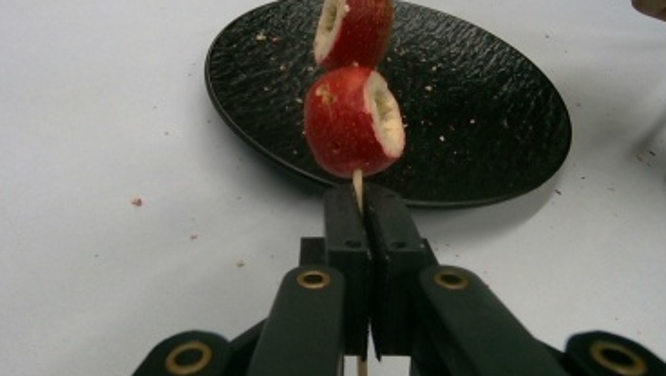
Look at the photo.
[request] Is the gap between the camera and the spot at pixel column 409, row 158 smaller than 33 centimetres? Write 1 for yes and 0 for no.
[reply] 1
[request] Is the gap between the camera and the spot at pixel column 313, row 263 smaller than 6 centimetres? Write 1 for yes and 0 for no.
[reply] 0
[request] Is the gap between the camera and the spot at pixel column 254, row 55 smaller than 40 centimetres? Write 1 for yes and 0 for no.
[reply] 1
[request] Is the gap between the camera and the spot at pixel column 417, row 114 smaller than 11 centimetres? Write 1 for yes and 0 for no.
[reply] 0
[request] Is the gap between the camera and the spot at pixel column 13, row 250 smaller than 7.4 centimetres? Write 1 for yes and 0 for no.
[reply] 0
